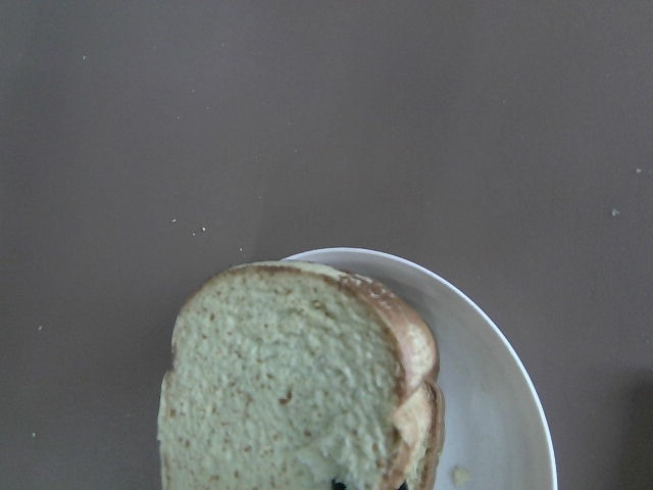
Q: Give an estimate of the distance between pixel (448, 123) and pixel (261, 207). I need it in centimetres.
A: They're about 12.7 centimetres apart.
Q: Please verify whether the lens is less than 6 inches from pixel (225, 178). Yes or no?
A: no
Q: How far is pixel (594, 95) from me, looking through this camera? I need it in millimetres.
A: Close to 235 millimetres.
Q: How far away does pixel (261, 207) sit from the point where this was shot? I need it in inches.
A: Looks like 12.2 inches.
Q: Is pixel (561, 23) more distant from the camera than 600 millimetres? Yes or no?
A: no
